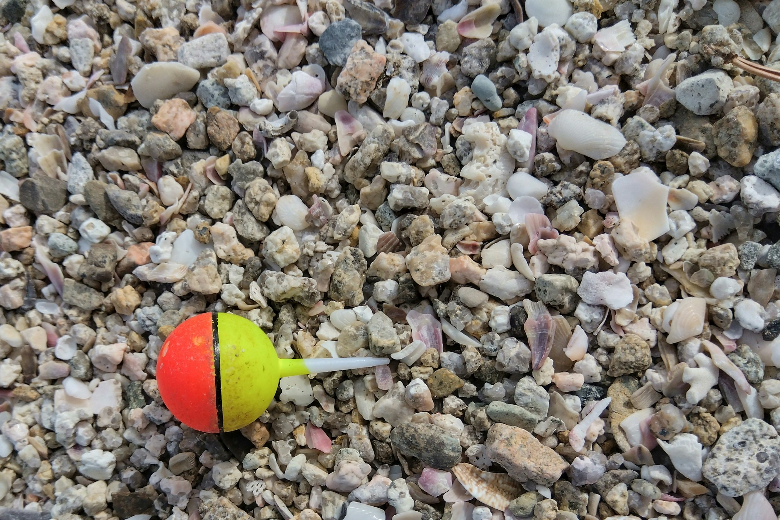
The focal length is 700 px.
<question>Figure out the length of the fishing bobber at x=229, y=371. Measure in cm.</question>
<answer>4 centimetres.</answer>
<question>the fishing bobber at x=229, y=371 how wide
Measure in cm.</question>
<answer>2 centimetres.</answer>
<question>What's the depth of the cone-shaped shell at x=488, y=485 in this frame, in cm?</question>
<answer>13 centimetres.</answer>
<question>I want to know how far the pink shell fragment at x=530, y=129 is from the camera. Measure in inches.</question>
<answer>6 inches.</answer>
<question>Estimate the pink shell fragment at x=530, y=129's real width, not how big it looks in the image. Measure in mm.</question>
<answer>4 millimetres.</answer>
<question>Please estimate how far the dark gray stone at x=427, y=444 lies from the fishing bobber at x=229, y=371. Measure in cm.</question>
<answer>4 centimetres.</answer>
